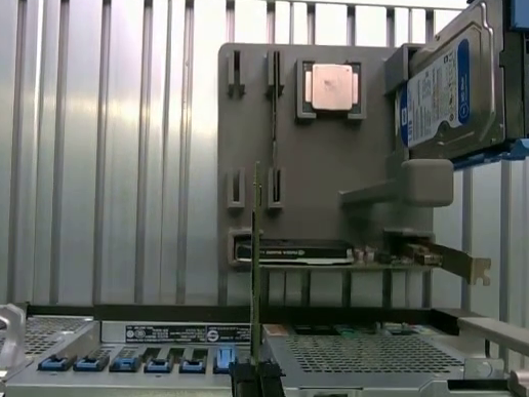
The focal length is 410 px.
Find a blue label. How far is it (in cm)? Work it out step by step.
Position in the image: (463, 48)
Edges: (463, 39), (463, 123)
Apparent size = 123 - 39 = 84 px
Real size ≈ 5.7 cm
Depth = focal length · real size / apparent size = 410 · 5.7 / 84 = 27.8 cm
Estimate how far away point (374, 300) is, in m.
0.39
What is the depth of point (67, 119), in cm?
38.2
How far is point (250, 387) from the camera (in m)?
0.13
